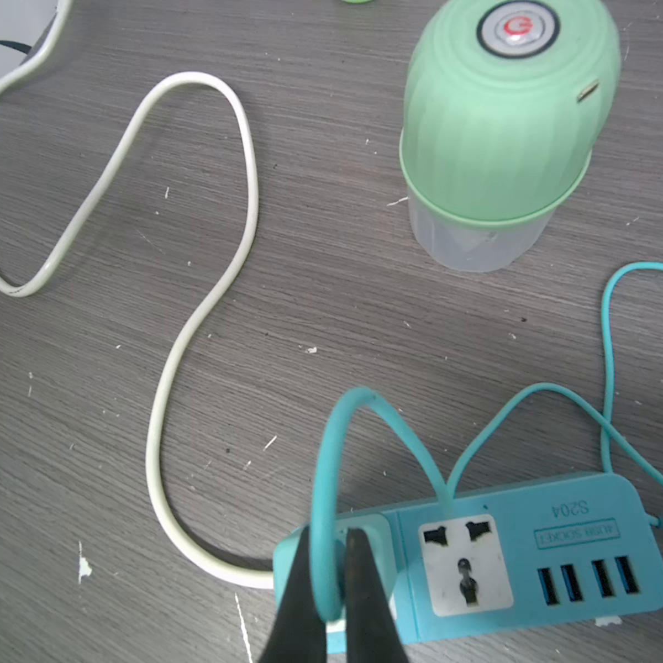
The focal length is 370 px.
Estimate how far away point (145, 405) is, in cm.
24.1
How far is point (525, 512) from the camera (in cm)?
16.1
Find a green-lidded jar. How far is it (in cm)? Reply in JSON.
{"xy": [515, 67], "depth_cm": 13.1}
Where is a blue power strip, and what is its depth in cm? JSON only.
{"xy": [556, 546], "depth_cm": 15.6}
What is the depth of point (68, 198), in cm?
30.9
